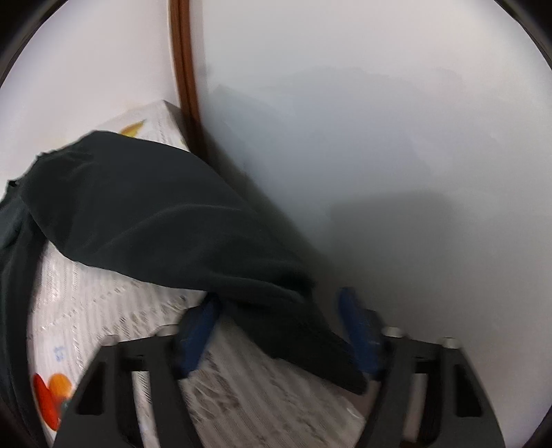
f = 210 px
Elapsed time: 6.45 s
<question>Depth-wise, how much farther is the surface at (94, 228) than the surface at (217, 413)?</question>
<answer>approximately 5.3 centimeters</answer>
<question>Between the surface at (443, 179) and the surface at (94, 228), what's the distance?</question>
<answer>approximately 23.8 centimeters</answer>
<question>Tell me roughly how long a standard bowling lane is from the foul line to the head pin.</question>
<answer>It is about 18.3 metres (60 feet) from the foul line to the head pin.</answer>
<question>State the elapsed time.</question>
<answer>6.45 s</answer>
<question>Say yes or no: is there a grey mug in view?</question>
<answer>No, there isn't.</answer>
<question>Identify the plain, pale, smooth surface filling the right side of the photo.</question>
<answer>A white wall</answer>
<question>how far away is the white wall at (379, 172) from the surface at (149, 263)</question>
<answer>approximately 14.7 centimeters</answer>
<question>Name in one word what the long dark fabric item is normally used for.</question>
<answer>Wearing</answer>
